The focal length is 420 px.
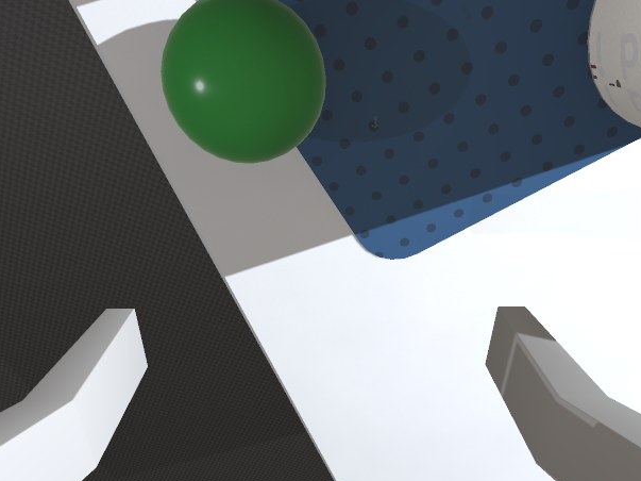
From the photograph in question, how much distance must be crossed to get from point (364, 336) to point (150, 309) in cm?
115.7

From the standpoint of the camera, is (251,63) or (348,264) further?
(348,264)

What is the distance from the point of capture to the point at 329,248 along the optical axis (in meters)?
0.151

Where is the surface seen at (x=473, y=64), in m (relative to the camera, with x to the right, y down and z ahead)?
(0.044, -0.051, 0.122)

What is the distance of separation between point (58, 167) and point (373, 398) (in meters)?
1.073

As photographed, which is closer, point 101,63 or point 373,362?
point 373,362

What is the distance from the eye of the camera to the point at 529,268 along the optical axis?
0.155 m

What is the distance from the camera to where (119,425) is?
142.4 centimetres

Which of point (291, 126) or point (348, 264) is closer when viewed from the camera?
point (291, 126)

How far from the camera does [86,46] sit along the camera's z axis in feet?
2.899

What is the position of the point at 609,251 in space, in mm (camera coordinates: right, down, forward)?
(105, 4, 152)

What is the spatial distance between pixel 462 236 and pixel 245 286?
0.267 ft

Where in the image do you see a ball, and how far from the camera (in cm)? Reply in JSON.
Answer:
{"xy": [243, 77], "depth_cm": 8.6}

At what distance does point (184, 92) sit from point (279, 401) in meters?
1.407

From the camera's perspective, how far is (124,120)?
95.6 centimetres

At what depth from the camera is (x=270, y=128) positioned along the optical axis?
9.3cm

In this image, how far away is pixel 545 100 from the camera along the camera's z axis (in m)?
0.127

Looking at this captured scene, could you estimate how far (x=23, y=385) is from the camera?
1336 mm
